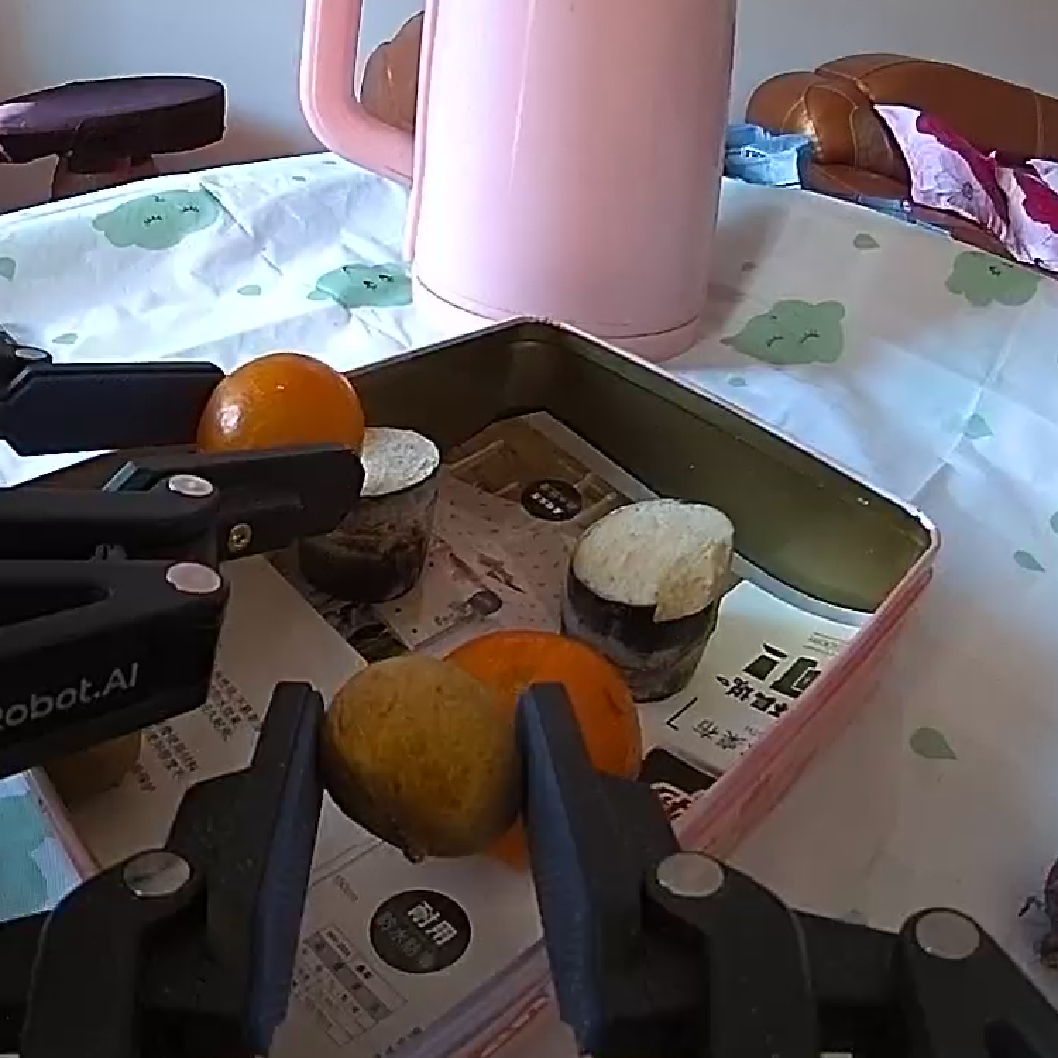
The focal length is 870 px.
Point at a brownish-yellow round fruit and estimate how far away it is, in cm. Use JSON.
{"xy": [421, 758], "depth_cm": 10.4}
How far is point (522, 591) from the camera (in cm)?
23.2
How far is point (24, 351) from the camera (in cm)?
16.4
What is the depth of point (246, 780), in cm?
9.3
